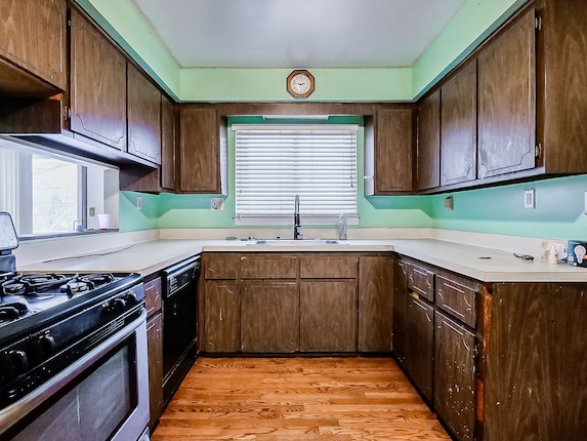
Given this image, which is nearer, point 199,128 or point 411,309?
point 411,309

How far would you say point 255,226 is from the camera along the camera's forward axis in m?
3.47

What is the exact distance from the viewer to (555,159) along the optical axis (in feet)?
5.27

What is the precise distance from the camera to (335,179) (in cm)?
349

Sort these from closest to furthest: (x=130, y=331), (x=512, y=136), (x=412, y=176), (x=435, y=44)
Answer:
(x=130, y=331), (x=512, y=136), (x=435, y=44), (x=412, y=176)

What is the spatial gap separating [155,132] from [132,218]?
740 millimetres

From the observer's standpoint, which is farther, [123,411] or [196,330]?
[196,330]

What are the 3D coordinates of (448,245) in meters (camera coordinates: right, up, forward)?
(1.17, -0.19, 2.71)

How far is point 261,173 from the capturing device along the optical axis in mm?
3491

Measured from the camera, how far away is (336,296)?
9.38ft

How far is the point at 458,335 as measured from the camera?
5.73 ft

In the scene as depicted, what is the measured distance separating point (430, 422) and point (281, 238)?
1.96 meters

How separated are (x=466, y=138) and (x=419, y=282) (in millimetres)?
961

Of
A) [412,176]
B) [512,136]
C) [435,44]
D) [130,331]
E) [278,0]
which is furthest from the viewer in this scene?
[412,176]

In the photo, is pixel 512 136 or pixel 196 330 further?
pixel 196 330

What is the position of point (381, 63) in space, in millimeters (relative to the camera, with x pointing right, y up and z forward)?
(762, 1361, 3123)

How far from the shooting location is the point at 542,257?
1.83 metres

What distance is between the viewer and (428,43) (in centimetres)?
279

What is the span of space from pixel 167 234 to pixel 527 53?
3.03 metres

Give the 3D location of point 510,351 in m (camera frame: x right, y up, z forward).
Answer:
(0.93, -0.56, 1.52)

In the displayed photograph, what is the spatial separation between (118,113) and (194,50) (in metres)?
1.13

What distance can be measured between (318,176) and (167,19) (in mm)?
1783

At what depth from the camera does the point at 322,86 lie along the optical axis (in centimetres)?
319
